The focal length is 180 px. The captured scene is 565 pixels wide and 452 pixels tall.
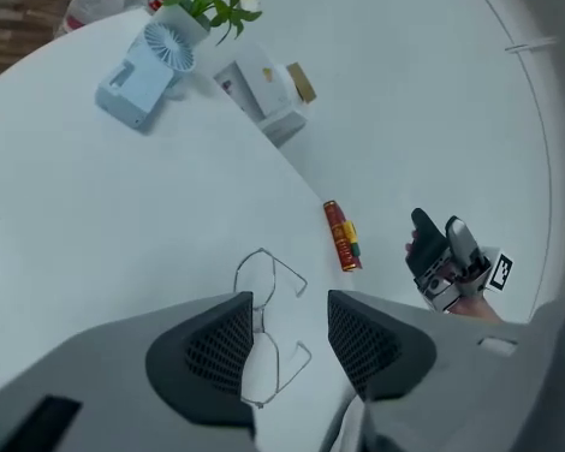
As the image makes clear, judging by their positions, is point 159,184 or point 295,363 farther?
point 295,363

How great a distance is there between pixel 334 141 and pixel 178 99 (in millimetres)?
724

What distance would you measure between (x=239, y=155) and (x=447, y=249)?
385mm

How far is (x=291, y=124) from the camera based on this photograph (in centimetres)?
64.3

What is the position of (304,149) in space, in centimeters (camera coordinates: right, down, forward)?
(10.4, -35.9, 79.9)

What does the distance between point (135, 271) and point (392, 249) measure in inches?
40.00

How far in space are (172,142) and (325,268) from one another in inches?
16.84

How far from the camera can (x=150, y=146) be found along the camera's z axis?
5.24 inches

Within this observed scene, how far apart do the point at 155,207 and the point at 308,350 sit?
28.0 cm

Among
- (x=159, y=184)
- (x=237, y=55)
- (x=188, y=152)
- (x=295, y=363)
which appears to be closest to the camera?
(x=159, y=184)

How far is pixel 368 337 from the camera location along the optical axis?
7.5cm

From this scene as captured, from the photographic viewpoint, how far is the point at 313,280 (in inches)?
14.54

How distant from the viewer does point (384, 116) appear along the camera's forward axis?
2.123 feet

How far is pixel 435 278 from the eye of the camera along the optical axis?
9.44 inches

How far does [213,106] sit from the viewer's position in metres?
0.236

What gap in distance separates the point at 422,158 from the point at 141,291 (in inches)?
39.24

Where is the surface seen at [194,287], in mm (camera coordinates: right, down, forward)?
(-72, 52, 141)

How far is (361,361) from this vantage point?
0.081 meters

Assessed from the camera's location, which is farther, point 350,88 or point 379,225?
point 379,225

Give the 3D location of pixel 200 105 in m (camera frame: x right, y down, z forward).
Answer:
(-0.117, -0.163, 0.206)

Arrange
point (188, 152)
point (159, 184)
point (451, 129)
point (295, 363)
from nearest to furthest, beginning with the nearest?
point (159, 184) < point (188, 152) < point (295, 363) < point (451, 129)

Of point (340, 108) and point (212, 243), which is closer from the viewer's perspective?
point (212, 243)

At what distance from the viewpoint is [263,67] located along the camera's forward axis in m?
0.449
